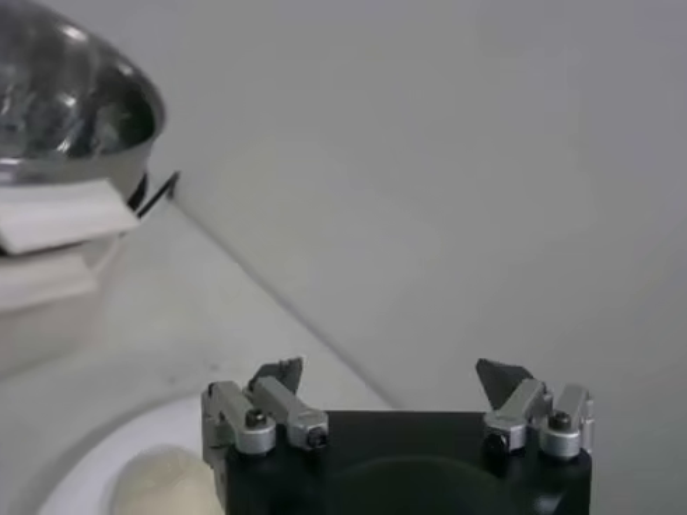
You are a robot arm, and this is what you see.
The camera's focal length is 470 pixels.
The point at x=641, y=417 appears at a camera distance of 42.3 cm.
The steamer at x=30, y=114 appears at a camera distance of 41.3 cm.
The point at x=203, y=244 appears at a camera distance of 61.4 cm.
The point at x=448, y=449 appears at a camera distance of 14.7 cm.
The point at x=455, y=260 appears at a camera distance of 49.1 cm.
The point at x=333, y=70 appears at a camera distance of 52.0 cm.
